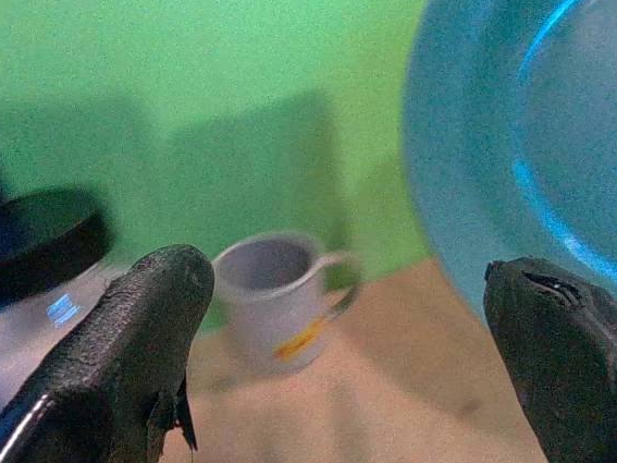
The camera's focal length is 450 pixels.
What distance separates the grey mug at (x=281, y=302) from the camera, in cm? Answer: 32.1 cm
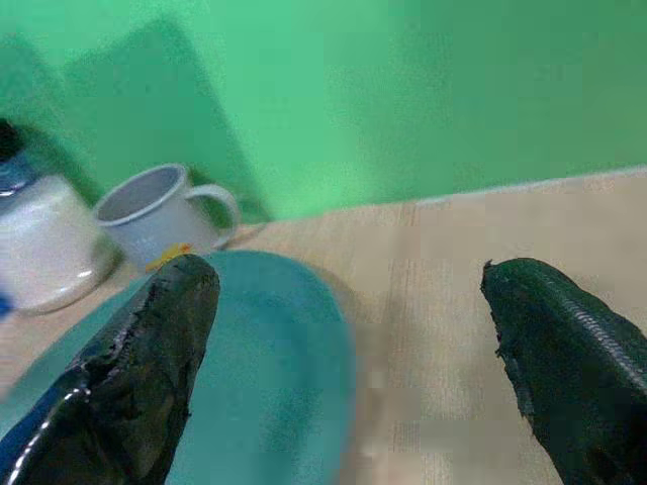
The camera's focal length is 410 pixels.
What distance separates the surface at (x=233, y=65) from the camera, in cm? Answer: 30.8 cm
